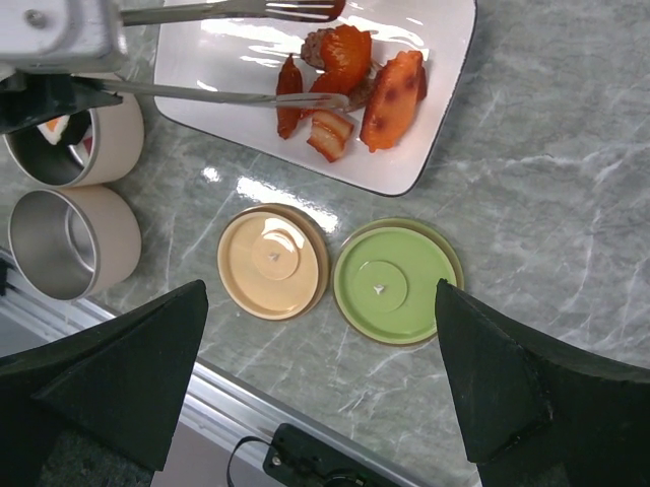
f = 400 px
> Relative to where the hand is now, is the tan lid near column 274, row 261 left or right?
Left
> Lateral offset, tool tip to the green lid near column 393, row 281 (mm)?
Right 57 mm
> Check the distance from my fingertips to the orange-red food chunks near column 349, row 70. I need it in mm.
206 mm
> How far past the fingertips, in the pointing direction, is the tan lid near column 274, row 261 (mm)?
144 mm
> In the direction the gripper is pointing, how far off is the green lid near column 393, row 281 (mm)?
113 mm
